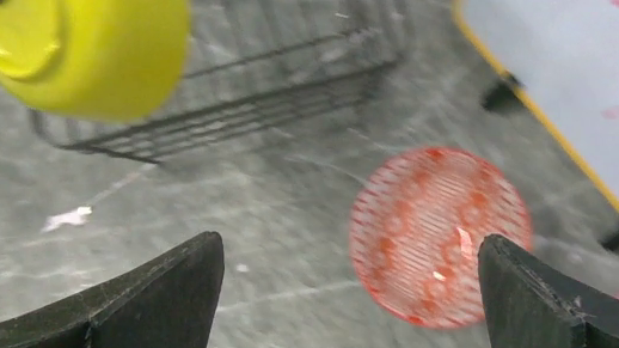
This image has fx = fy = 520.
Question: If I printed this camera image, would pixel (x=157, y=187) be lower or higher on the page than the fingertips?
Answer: higher

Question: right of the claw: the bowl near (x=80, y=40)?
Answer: no

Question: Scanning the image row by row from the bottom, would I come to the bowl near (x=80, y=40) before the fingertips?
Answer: no

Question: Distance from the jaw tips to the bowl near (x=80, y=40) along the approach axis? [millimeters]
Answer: 107 millimeters

